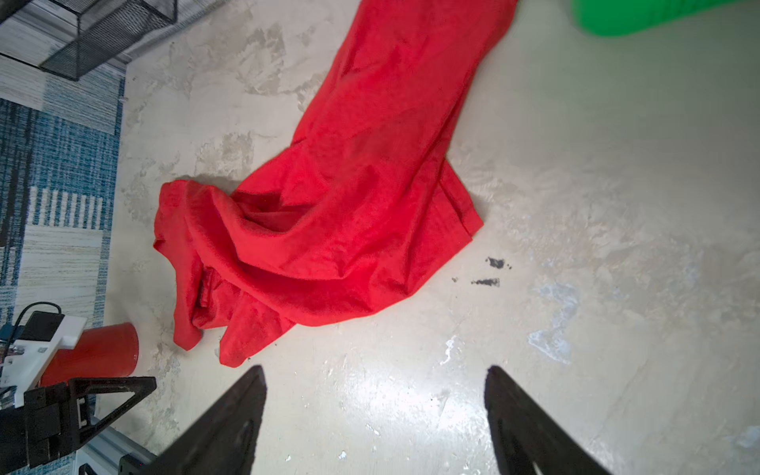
> Looking at the picture, would you say the red cloth seen at [341, 225] is left or right of the green basket seen at [605, 17]?
a: right
b: left
b
> To place the red cloth seen at [341, 225] at the green basket seen at [605, 17], would a person move it down or up in the picture?
a: down
b: up
b
